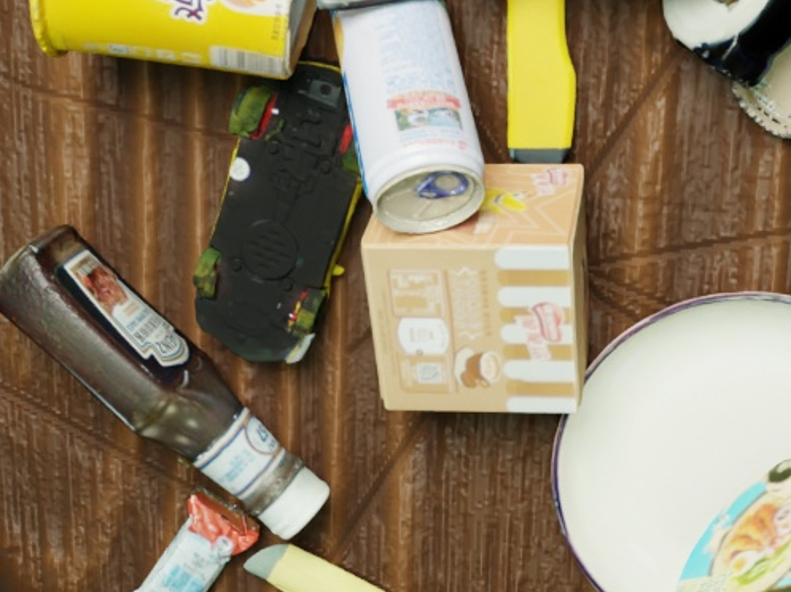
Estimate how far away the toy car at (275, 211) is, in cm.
72.3
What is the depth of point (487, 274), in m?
0.652
